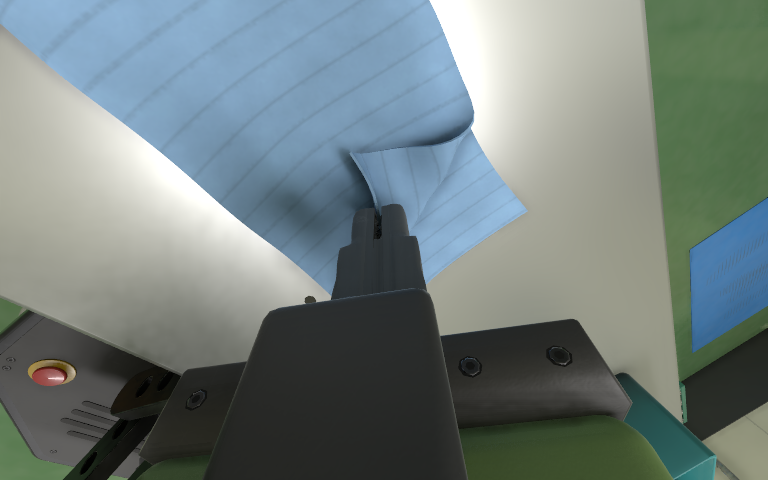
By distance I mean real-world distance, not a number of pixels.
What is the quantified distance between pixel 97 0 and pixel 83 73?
0.025 m

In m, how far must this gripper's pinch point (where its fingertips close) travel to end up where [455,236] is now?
0.070

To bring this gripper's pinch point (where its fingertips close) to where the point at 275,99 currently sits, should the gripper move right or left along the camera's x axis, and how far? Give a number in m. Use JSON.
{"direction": "left", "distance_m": 0.048}

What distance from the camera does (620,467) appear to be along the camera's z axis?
0.047 m

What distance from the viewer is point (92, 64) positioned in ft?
0.370

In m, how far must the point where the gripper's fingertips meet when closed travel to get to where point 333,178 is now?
0.039

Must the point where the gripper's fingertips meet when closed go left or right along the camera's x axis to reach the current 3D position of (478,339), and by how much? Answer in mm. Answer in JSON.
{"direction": "right", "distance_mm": 21}

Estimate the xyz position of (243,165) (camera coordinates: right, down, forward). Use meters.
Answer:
(-0.063, -0.033, 0.141)

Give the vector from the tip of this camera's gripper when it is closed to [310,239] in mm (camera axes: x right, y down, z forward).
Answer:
(-41, 5, 21)

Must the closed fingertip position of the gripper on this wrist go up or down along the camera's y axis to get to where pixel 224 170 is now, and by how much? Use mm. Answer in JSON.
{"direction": "up", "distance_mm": 25}

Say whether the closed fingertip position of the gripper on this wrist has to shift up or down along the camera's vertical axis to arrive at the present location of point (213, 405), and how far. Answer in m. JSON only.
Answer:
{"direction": "down", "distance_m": 0.041}

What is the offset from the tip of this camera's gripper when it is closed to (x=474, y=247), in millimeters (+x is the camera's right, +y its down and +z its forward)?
(64, 10, 63)

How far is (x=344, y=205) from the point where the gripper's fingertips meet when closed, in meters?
0.031

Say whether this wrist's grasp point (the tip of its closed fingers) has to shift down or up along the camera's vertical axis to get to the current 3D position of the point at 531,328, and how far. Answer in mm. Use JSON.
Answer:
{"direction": "down", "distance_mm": 25}

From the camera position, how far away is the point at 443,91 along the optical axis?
15.7 cm

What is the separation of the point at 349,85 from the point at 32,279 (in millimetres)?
181

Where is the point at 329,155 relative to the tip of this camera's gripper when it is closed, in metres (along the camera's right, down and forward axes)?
(-0.027, -0.038, 0.002)

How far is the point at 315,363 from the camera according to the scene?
4.7cm

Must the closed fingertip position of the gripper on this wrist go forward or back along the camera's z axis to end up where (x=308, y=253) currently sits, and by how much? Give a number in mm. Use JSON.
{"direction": "forward", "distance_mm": 26}

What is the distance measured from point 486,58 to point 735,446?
2.336 m
